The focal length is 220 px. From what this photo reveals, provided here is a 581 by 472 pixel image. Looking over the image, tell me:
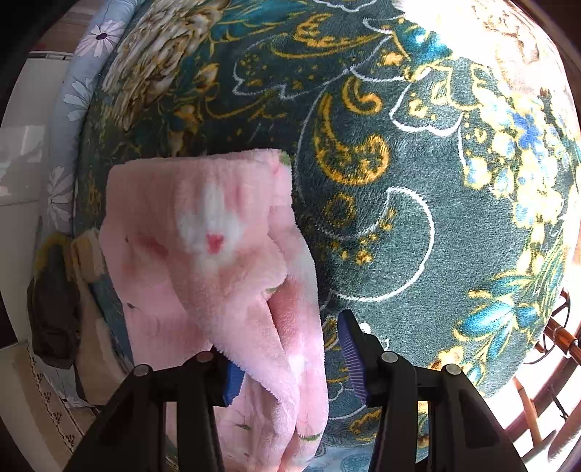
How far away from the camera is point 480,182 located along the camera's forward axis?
0.267ft
